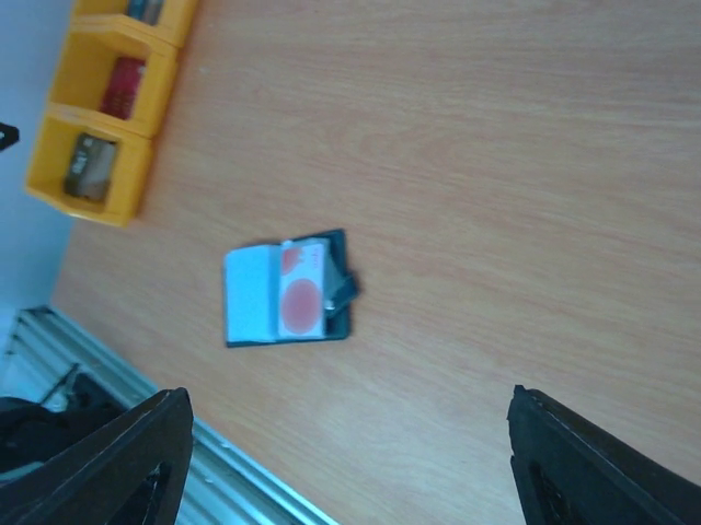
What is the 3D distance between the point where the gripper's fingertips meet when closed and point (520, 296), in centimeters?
26.6

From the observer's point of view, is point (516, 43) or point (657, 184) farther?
point (516, 43)

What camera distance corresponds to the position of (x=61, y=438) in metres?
0.468

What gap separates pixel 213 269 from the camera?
497 millimetres

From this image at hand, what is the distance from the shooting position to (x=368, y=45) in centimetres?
42.4

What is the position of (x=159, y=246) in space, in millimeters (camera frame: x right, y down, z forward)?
(-241, -16, 551)

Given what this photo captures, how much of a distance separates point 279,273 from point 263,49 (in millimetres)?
268

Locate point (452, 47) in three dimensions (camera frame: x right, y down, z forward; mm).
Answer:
(93, -187, 378)

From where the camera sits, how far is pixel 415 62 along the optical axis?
15.57 inches

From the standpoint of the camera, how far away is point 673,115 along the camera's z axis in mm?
290

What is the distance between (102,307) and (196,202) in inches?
8.81

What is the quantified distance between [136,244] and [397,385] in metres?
0.409

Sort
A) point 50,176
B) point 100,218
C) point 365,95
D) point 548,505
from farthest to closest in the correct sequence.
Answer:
point 50,176
point 100,218
point 365,95
point 548,505

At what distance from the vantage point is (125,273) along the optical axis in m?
0.583

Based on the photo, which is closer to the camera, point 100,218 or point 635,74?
point 635,74

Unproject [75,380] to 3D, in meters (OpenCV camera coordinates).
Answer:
(-0.382, 0.169, 0.597)

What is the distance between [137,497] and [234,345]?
15.42 inches

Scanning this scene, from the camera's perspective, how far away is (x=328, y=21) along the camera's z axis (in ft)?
1.491

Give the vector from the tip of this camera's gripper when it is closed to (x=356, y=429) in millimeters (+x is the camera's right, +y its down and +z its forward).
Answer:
(7, 118, 287)

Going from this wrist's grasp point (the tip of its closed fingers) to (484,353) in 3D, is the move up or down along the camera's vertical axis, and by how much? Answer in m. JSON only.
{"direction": "down", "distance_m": 0.040}

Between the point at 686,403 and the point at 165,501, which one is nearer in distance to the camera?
the point at 165,501

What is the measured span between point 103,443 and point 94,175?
0.650 m

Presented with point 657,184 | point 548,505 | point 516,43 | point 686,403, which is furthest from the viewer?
point 516,43

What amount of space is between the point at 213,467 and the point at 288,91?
16.47 inches

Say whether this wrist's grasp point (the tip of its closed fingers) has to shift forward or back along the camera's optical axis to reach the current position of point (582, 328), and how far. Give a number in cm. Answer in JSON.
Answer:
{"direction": "forward", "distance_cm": 20.8}

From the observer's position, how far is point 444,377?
13.73 inches

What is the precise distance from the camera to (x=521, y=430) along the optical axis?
0.290ft
